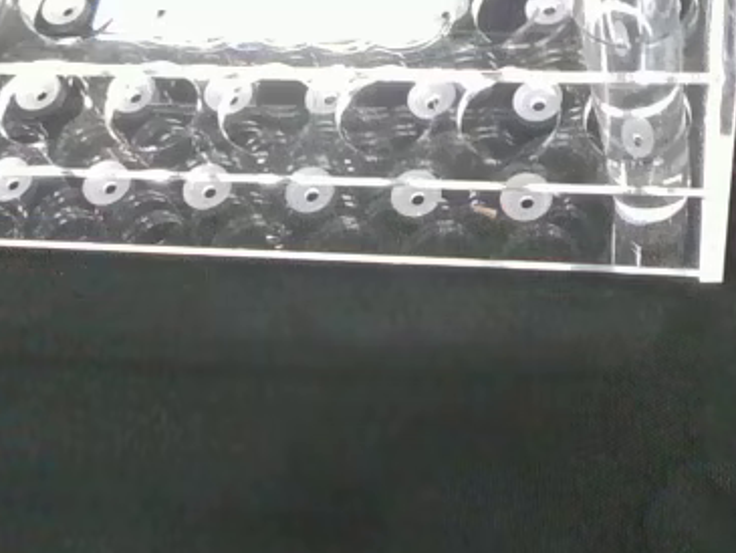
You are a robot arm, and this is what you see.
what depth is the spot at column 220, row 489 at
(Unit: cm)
24.6

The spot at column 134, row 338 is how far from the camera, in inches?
10.5

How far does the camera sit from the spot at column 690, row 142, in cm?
21.6

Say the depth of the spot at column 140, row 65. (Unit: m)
0.250

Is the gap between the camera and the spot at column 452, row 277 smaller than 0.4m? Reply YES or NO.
YES

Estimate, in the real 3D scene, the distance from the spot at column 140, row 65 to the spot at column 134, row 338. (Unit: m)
0.058

